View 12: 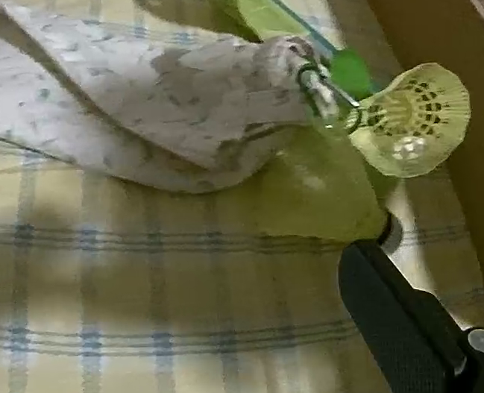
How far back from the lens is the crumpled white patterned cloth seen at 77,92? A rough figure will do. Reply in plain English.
The distance between the lens and the crumpled white patterned cloth seen at 77,92 is 216mm.
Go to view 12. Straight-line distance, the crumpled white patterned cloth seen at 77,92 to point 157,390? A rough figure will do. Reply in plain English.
The 3D distance between the crumpled white patterned cloth seen at 77,92 and point 157,390 comes to 148mm.
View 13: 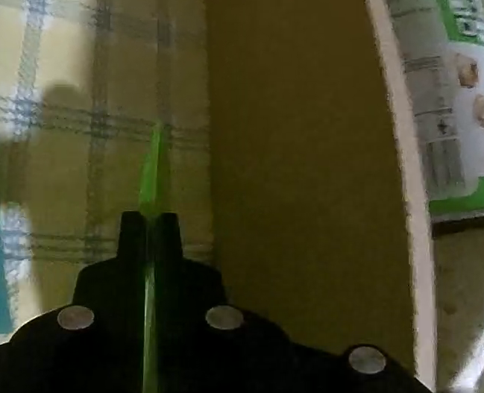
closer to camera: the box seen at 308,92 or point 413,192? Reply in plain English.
For the box seen at 308,92 versus point 413,192, closer to the camera is point 413,192.
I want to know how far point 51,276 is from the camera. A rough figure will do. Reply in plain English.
As far as I can tell, point 51,276 is 142mm from the camera.
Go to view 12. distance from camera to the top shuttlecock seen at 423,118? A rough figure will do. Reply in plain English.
Measured from the camera, the top shuttlecock seen at 423,118 is 241mm away.
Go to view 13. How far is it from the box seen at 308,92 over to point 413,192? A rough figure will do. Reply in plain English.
The distance separating the box seen at 308,92 and point 413,192 is roughly 53mm.
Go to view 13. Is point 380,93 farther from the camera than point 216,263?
No.
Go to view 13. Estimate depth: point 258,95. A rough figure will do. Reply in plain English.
Point 258,95 lies at roughly 173mm from the camera.
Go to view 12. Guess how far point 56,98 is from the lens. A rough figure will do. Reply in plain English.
The scene depth at point 56,98 is 208mm.
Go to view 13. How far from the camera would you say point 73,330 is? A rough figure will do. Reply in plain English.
The depth of point 73,330 is 76mm.
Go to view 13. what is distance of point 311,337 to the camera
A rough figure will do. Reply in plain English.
Point 311,337 lies at roughly 140mm from the camera.
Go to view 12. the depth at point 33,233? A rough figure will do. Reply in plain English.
Point 33,233 has a depth from the camera of 187mm.
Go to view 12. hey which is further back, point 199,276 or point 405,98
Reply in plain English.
Between point 199,276 and point 405,98, the one lying at greater depth is point 405,98.
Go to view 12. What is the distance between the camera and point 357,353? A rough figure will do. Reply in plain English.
Measured from the camera, point 357,353 is 218mm away.
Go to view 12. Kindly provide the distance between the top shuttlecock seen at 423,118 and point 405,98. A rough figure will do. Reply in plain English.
As the crow flies, the top shuttlecock seen at 423,118 to point 405,98 is 16mm.
